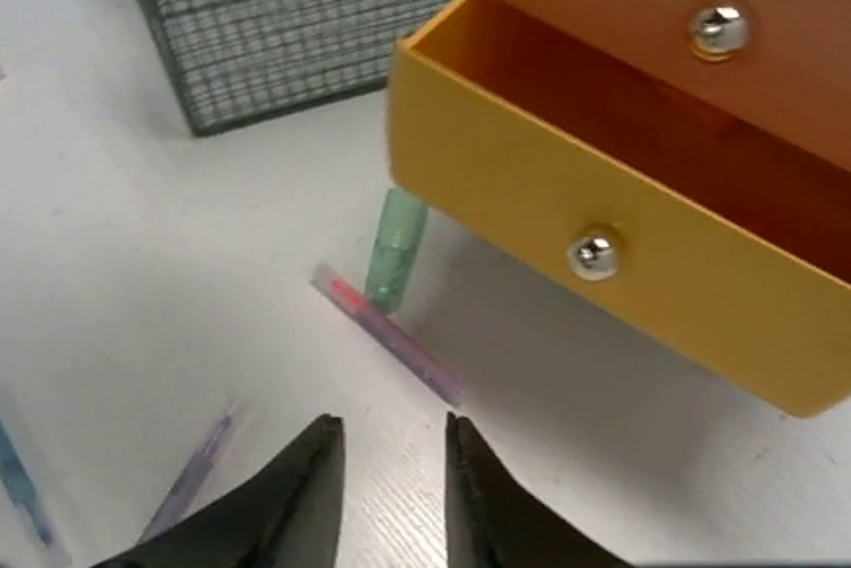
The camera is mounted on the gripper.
How deep is the silver knob near <591, 255> relative to the fingertips, in the gripper's pointing direction?

14.0 cm.

Are my fingertips within 32 cm of the drawer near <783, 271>? Return a boolean.

True

How far should the hand move laterally to line up with the silver knob near <591, 255>?

7.1 cm right.

Left or right: which way must the jaws travel to line up with the purple pen near <327, 281>?

Left.

What's the distance to the purple pen near <327, 281> from the camera position?

45.7 cm.

